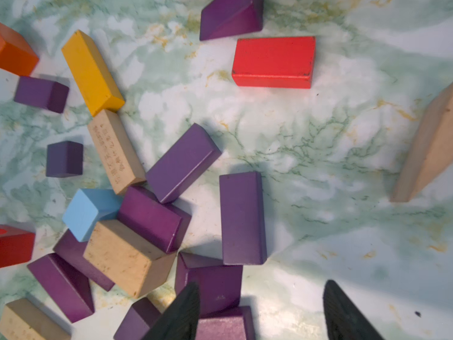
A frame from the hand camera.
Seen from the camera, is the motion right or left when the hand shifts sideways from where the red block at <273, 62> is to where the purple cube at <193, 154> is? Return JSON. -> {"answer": "left"}
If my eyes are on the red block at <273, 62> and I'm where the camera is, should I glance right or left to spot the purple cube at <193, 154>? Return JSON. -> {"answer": "left"}
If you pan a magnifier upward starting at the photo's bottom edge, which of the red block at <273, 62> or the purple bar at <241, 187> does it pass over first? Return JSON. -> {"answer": "the purple bar"}
